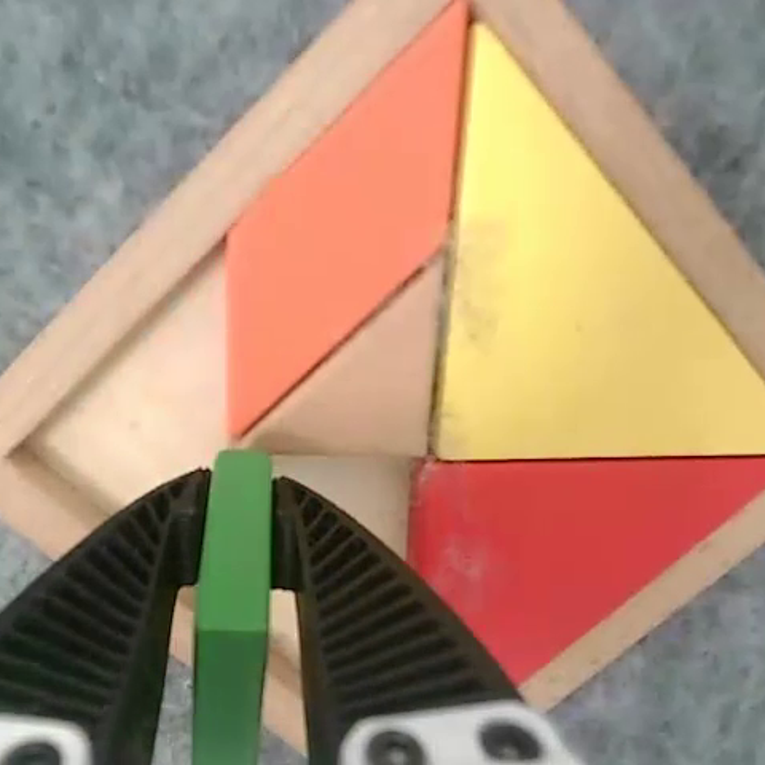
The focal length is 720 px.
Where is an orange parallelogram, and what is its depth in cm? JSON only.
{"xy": [341, 239], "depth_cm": 11.4}
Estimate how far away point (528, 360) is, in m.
0.12
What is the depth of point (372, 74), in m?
0.11
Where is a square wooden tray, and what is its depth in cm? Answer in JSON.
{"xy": [144, 279], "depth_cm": 11.5}
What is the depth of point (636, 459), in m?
0.13
